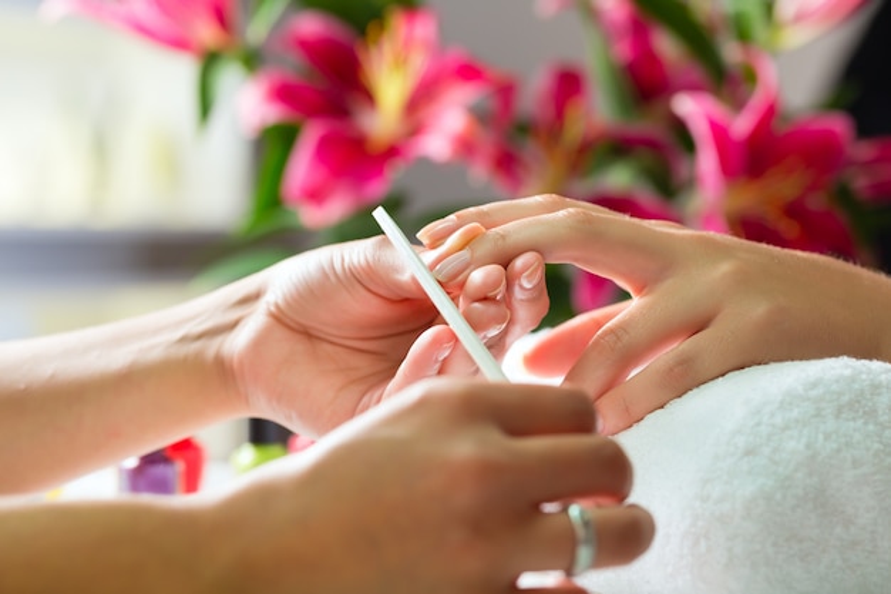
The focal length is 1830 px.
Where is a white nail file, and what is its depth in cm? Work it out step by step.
Pixel: (440, 298)
Endpoints: (376, 208), (500, 381)
Apparent size = √((500 - 376)² + (381 - 208)²) = 213 px
Actual size ≈ 7.9 cm
Depth = focal length × actual size / apparent size = 1830 × 7.9 / 213 = 67.9 cm
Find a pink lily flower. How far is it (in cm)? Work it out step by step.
Pixel: (365, 108)
Endpoints: (251, 128), (467, 57)
Apparent size = √((467 - 251)² + (128 - 57)²) = 227 px
Actual size ≈ 14.2 cm
Depth = focal length × actual size / apparent size = 1830 × 14.2 / 227 = 114.5 cm
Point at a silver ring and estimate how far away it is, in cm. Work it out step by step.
Pixel: (581, 539)
Endpoints: (581, 506), (582, 571)
Apparent size = √((582 - 581)² + (571 - 506)²) = 65 px
Actual size ≈ 2.1 cm
Depth = focal length × actual size / apparent size = 1830 × 2.1 / 65 = 59.1 cm
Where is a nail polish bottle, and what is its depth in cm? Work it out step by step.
Pixel: (151, 475)
Endpoints: (118, 475), (181, 473)
Apparent size = √((181 - 118)² + (475 - 473)²) = 63 px
Actual size ≈ 3.1 cm
Depth = focal length × actual size / apparent size = 1830 × 3.1 / 63 = 90.0 cm
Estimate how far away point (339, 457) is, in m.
0.576
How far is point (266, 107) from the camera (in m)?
1.136
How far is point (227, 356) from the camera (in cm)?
86.9
